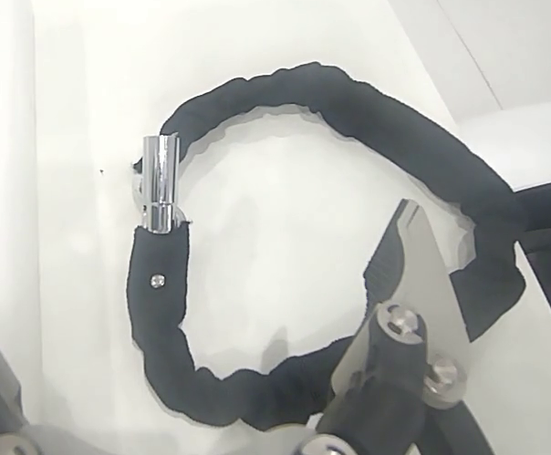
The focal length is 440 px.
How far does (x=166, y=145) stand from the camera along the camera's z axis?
0.213m

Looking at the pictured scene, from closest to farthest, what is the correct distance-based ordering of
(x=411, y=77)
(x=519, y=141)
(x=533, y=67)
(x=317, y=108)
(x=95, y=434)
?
(x=95, y=434) → (x=317, y=108) → (x=411, y=77) → (x=519, y=141) → (x=533, y=67)

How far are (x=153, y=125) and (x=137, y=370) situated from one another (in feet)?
0.473

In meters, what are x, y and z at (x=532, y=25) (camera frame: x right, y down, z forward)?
(0.729, -0.575, 1.349)

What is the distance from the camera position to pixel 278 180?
0.877 feet

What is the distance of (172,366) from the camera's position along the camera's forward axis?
0.641 feet

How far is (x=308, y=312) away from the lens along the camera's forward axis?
242 millimetres

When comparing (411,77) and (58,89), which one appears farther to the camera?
(411,77)

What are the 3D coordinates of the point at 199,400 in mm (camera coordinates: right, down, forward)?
(-33, 75, 193)

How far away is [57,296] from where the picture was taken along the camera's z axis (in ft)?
0.698

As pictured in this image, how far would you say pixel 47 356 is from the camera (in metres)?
0.202

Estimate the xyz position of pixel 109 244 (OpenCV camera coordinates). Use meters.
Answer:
(-0.089, 0.010, 0.229)

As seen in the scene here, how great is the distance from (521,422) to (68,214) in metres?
0.255

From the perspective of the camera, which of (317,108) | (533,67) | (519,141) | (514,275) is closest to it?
(514,275)

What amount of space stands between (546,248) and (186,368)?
0.685m

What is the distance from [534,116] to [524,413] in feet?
1.935

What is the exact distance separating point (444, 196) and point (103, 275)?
0.659 feet

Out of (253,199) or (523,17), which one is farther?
(523,17)

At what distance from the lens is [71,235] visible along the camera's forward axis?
22.5 cm

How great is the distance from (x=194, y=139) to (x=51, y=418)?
16.5cm

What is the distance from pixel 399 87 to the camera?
31.5 cm

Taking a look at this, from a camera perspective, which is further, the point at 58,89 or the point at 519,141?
the point at 519,141

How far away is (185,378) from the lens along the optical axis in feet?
0.638
